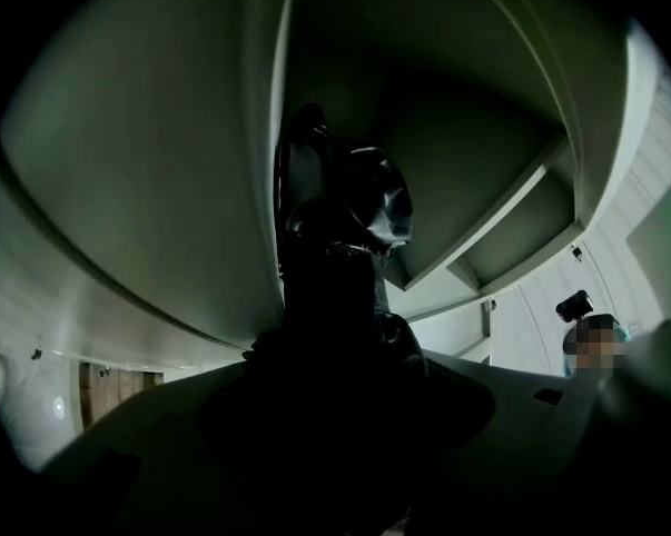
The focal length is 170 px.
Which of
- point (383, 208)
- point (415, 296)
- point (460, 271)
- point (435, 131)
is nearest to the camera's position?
point (383, 208)

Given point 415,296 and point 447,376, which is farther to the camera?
point 415,296

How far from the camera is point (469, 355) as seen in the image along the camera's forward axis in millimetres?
269

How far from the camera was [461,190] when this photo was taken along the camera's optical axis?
152mm

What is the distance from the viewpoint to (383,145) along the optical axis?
0.288 meters

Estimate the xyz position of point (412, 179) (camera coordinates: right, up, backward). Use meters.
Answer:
(0.116, 0.136, -0.225)

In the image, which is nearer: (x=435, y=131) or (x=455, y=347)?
(x=435, y=131)

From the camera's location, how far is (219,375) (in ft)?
0.248

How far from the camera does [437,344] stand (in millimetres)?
252

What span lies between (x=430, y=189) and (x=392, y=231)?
0.150m

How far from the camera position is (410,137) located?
21.6 centimetres

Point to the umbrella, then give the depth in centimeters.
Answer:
(338, 218), 10.0 centimeters

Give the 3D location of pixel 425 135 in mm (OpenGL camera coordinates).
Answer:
(128, 195, -187)

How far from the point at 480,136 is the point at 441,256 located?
0.490ft

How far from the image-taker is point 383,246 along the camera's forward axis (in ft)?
0.352

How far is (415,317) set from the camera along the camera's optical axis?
247 millimetres

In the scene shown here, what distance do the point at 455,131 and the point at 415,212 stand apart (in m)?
0.123

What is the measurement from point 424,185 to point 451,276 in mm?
208
